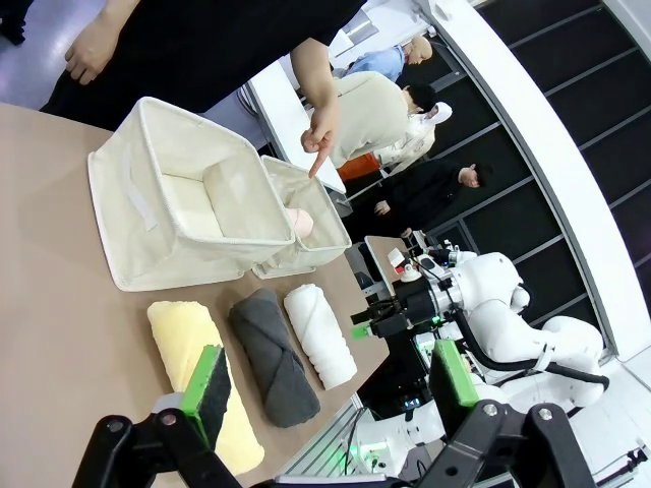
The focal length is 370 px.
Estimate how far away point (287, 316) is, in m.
0.723
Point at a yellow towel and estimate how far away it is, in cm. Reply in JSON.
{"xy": [184, 327], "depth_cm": 40.1}
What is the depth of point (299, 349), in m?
0.703
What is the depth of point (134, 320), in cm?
40.8
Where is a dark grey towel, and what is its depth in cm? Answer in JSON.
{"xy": [256, 317], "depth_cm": 53.4}
